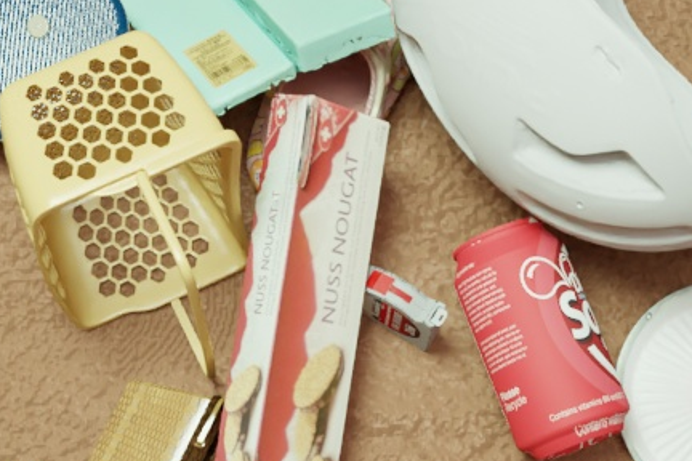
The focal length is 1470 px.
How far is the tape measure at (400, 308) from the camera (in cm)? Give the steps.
Edge pixels: (365, 284), (440, 329)
Real size ~ 5.5 cm
Size in pixels = sqrt((440 - 365)**2 + (329 - 284)**2) = 87 px
Distance = focal length * real size / size in pixels = 1470 * 5.5 / 87 = 92.9 cm
